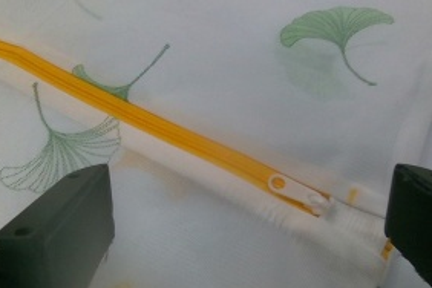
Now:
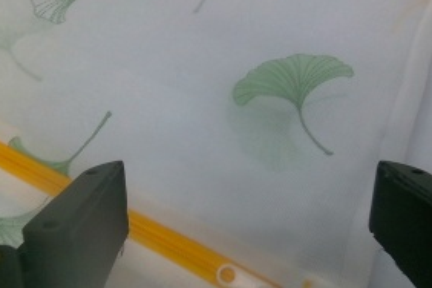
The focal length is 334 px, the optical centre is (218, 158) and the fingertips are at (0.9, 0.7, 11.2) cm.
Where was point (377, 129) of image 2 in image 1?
[417, 64]
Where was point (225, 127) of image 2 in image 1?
[273, 63]
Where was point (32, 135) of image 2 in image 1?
[95, 64]
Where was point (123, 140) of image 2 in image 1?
[179, 69]
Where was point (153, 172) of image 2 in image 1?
[207, 97]
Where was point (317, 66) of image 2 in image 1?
[359, 15]
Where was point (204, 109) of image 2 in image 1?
[253, 48]
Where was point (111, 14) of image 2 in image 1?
out of view
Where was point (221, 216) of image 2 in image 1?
[270, 136]
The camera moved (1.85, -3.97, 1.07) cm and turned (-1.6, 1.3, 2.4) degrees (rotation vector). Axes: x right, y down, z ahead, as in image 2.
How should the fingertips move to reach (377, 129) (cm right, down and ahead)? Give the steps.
In image 1: (417, 64)
Lens distortion: small
Corrected for the turn = (417, 64) rotated by (1.6, -1.3, -2.4) degrees = (404, 47)
Disparity in y = 47 - 129 = -82 px
Pixels from centre = 47 - 158 = -111 px
Depth = (focal length * move down - pixels from centre * move ahead) / disparity = (334 * (-3.97) - (-111) * 1.07) / (-82) = (-1325.98 - (-118.77)) / (-82) = -1207.21 / (-82) = 14.7 cm
Right of the camera = (x - centre x) * depth / focal length = (377 - 218) * 14.7 / 334 = 7.0 cm
Down from the camera = (y - centre y) * depth / focal length = (129 - 158) * 14.7 / 334 = -1.3 cm
Offset = (right, down, depth) - fingertips = (7.0, -1.3, 14.7) - (0.9, 0.7, 11.2) = (6.1, -2.0, 3.5) cm
Would the fingertips close on that exact spot? no
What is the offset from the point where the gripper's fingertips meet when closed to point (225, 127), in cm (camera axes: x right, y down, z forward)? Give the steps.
In image 1: (273, 63)
Lens distortion: small
Corrected for the turn = (273, 63) rotated by (1.6, -1.3, -2.4) degrees = (261, 51)
Disparity in y = 51 - 127 = -76 px
Pixels from centre = 51 - 158 = -107 px
Depth = (focal length * move down - pixels from centre * move ahead) / disparity = (334 * (-3.97) - (-107) * 1.07) / (-76) = (-1325.98 - (-114.49)) / (-76) = -1211.49 / (-76) = 15.9 cm
Right of the camera = (x - centre x) * depth / focal length = (225 - 218) * 15.9 / 334 = 0.3 cm
Down from the camera = (y - centre y) * depth / focal length = (127 - 158) * 15.9 / 334 = -1.5 cm
Offset = (right, down, depth) - fingertips = (0.3, -1.5, 15.9) - (0.9, 0.7, 11.2) = (-0.6, -2.2, 4.7) cm
Would the fingertips close on that exact spot? no
